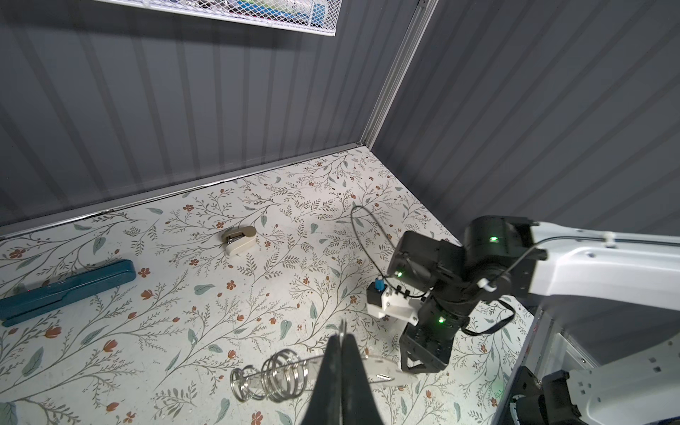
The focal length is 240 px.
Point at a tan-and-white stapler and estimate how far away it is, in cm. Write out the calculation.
Location: (239, 238)
Edges: (225, 243), (255, 237)
Apparent size = sqrt((255 - 225)^2 + (243 - 237)^2) = 31 px
True size: about 6.0 cm
Distance = focal length * true size / apparent size = 240 * 6.0 / 31 = 46.5 cm
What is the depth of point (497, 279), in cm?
25.6
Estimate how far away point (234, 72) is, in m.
0.469
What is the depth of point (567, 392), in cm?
38.0
